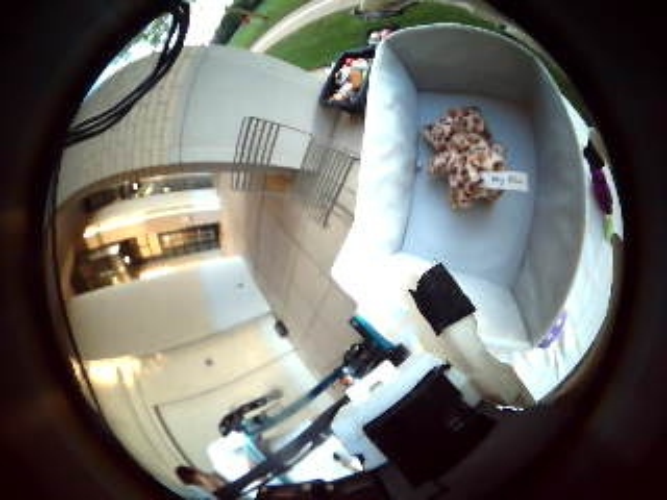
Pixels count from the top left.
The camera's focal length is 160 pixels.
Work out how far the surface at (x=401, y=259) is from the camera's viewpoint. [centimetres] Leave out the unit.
26.1
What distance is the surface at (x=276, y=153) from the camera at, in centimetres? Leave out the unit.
104.1
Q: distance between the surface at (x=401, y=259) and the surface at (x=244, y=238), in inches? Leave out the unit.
152.2
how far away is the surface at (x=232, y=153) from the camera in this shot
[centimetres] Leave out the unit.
83.8
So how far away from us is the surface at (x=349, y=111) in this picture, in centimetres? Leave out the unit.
102.2
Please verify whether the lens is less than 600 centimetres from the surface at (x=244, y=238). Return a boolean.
True
